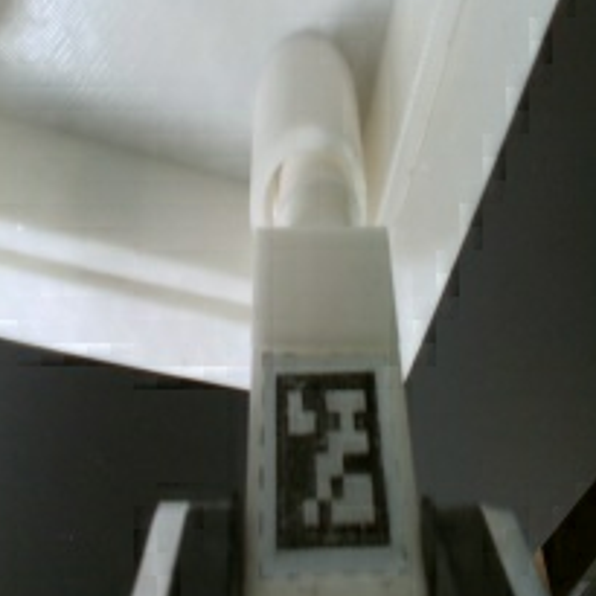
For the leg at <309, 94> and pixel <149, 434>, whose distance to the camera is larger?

pixel <149, 434>

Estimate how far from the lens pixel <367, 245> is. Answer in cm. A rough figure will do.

9cm

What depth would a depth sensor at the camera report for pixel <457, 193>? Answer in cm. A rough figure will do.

13cm

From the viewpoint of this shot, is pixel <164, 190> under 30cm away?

yes

